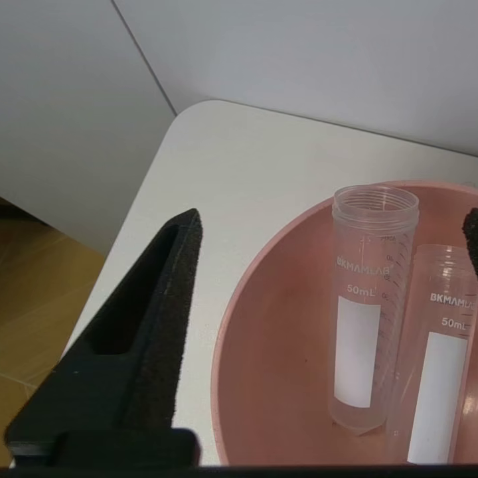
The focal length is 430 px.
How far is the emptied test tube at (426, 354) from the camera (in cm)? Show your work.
True size ≈ 2.7 cm
Opposite edges: (399, 350), (466, 361)
Size in pixels = √((466 − 399)² + (361 − 350)²) = 68 px
Depth = focal length × true size / size in pixels = 430 × 2.7 / 68 = 17.1 cm
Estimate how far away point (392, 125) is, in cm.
25.5
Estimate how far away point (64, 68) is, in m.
0.286
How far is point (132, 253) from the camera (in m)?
0.254
